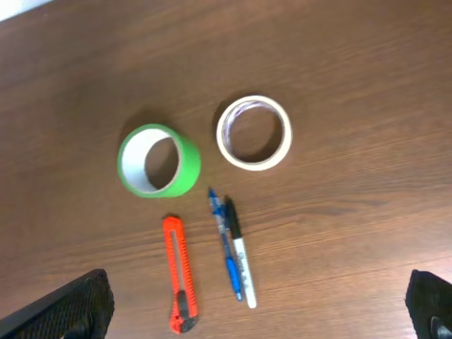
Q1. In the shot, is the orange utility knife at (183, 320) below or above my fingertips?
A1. below

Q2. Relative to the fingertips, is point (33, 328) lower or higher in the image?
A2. lower

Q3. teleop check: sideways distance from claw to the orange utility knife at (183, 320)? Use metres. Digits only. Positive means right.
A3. -0.102

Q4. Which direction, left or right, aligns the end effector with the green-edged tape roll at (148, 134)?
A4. left

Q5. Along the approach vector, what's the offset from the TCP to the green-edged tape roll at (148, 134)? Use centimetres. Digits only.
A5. 30.8

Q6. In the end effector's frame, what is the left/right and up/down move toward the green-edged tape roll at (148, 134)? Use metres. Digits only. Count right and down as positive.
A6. [-0.148, 0.051]

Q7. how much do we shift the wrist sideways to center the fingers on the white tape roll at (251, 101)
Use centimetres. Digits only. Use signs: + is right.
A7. -1.6

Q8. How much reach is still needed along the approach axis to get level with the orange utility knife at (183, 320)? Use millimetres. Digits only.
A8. 207

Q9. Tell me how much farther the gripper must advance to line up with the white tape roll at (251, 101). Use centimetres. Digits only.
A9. 32.2

